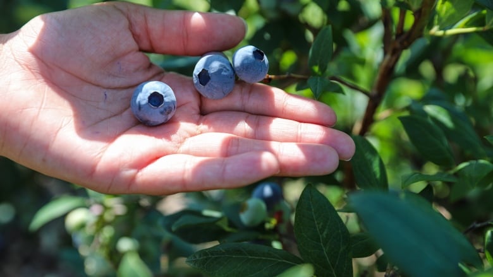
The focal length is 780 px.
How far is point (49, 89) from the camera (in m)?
0.380
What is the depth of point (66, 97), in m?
0.381
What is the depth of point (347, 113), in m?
0.491
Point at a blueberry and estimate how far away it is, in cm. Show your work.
Location: (213, 76)
Edge pixels: (212, 52), (215, 98)
Size in the image = √((215 − 212)² + (98 − 52)²) = 46 px
True size ≈ 2.2 cm
Distance = focal length × true size / size in the image = 780 × 2.2 / 46 = 37.3 cm
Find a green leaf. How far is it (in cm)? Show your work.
Location: (456, 127)
Edge pixels: (426, 105), (485, 156)
Size in the image = √((485 − 426)² + (156 − 105)²) = 78 px
True size ≈ 3.8 cm
Distance = focal length × true size / size in the image = 780 × 3.8 / 78 = 38.0 cm
